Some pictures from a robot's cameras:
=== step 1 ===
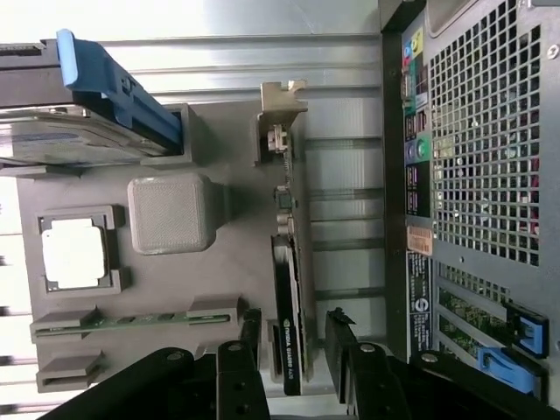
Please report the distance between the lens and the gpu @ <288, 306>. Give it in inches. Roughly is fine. It's roughly 8 inches from the lens.
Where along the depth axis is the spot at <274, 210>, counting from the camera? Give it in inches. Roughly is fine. 10 inches.
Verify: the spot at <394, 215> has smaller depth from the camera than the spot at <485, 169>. no
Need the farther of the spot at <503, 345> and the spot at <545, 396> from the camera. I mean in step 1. The farther one is the spot at <503, 345>.
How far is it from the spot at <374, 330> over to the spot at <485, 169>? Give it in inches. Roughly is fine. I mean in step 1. It comes to 6 inches.
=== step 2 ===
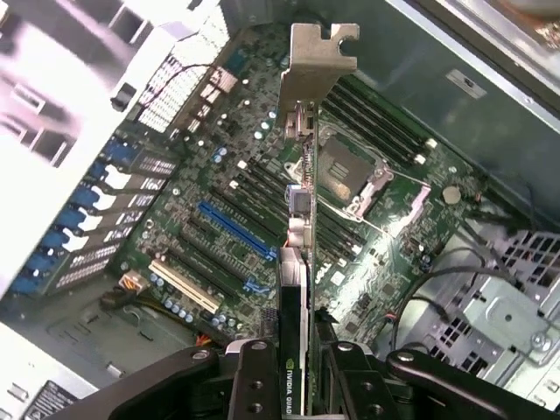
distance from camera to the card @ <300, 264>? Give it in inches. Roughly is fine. The card @ <300, 264> sits about 6 inches away.
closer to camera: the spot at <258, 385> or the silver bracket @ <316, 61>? The closer one is the spot at <258, 385>.
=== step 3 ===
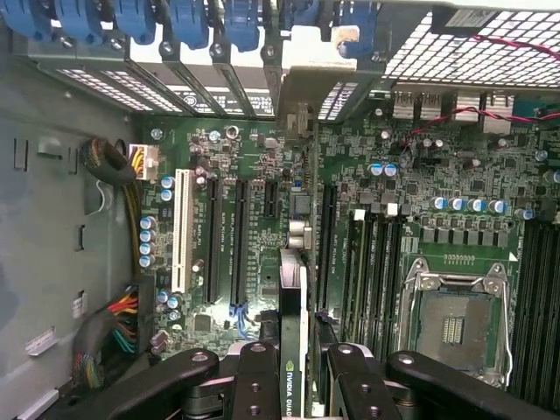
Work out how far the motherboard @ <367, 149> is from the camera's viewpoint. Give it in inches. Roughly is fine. The depth is 10 inches.
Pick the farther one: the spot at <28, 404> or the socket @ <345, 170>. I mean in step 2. That would be the socket @ <345, 170>.
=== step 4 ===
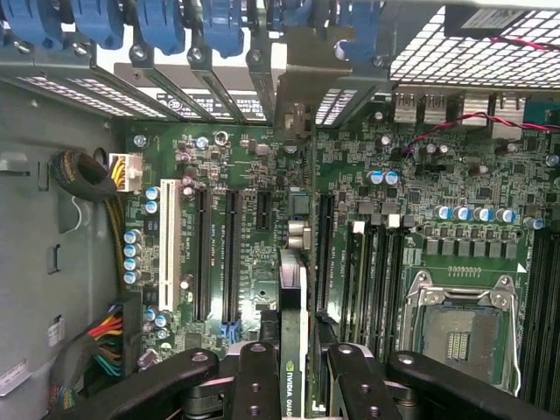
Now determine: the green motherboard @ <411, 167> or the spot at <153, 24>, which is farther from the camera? It's the green motherboard @ <411, 167>.
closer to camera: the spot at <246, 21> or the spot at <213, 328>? Pretty sure it's the spot at <246, 21>.
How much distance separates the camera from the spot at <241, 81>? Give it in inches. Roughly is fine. I'd say 5 inches.
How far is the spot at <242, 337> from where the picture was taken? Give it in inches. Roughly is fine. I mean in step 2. It's about 15 inches away.
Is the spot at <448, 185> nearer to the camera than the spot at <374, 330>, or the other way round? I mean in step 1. Closer: the spot at <448, 185>
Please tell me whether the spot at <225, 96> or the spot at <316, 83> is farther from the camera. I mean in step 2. The spot at <225, 96> sits farther back.
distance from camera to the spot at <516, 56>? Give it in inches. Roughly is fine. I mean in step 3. I'd say 6 inches.
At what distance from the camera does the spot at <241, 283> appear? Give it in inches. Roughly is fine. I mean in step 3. Estimated at 10 inches.
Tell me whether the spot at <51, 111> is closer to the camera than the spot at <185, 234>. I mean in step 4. yes
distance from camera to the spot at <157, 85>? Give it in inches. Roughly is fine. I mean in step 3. The depth is 7 inches.
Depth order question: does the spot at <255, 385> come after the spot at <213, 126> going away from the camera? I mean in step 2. no
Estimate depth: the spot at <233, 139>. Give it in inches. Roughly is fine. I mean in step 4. Estimated at 9 inches.
